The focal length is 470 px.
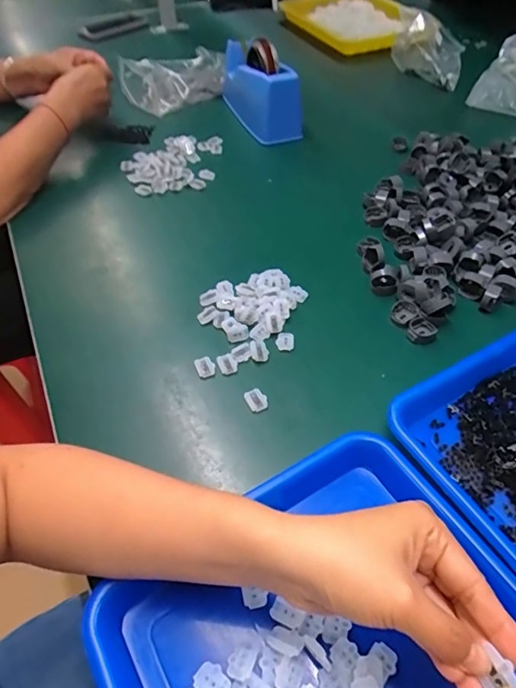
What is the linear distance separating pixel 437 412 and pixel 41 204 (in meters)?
0.56

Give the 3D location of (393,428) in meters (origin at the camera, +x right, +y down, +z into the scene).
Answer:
(0.112, 0.070, 0.389)

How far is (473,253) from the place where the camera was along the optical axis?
51.4 centimetres

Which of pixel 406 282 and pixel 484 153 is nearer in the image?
pixel 406 282

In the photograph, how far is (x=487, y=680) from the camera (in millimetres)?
224

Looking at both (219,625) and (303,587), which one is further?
(219,625)

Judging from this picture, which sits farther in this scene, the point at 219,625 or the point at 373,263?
the point at 373,263

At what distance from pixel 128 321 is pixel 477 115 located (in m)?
0.68

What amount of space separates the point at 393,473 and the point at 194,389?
187 millimetres

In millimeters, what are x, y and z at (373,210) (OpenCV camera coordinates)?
(146, -169, 593)

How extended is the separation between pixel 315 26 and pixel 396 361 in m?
0.90

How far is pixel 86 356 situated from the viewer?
1.622 ft

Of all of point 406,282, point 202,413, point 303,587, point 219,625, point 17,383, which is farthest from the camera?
point 17,383

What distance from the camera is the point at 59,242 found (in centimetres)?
57.2

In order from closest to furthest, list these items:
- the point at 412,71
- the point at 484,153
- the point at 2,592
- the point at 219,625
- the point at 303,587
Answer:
the point at 303,587 < the point at 219,625 < the point at 484,153 < the point at 412,71 < the point at 2,592

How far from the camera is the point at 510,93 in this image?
781 mm

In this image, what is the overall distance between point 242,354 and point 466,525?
0.24 meters

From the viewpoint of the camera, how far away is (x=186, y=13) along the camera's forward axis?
109.4cm

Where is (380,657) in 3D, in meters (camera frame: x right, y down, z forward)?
(0.076, 0.194, 0.291)

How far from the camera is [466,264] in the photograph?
1.691 ft

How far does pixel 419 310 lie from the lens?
1.571 ft

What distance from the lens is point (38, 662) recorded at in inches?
16.30

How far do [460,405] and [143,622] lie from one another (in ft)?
1.00
